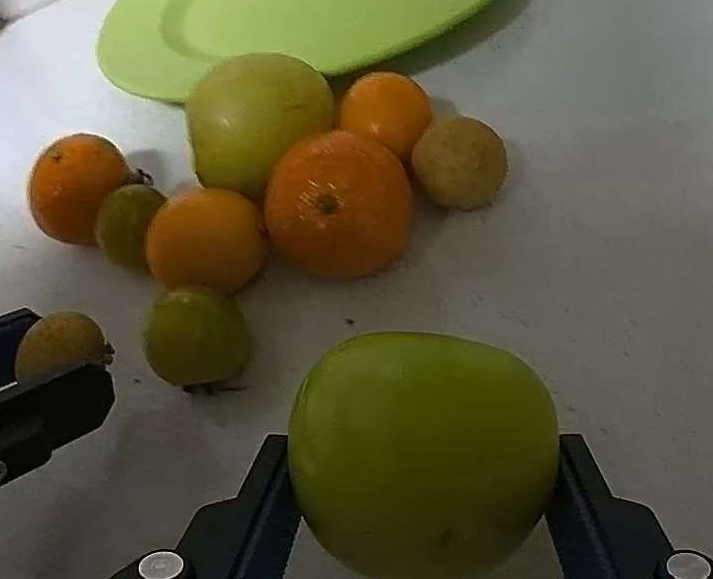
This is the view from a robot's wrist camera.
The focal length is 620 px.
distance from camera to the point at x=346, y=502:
93 millimeters
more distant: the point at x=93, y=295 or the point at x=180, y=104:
The point at x=180, y=104
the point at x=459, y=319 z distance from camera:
165 millimeters
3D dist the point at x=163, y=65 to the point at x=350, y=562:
229 millimeters
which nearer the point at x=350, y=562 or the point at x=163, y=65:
The point at x=350, y=562
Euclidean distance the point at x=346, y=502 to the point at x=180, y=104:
212 millimeters
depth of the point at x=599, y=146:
188 millimeters
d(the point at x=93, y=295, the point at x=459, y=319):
127 millimeters
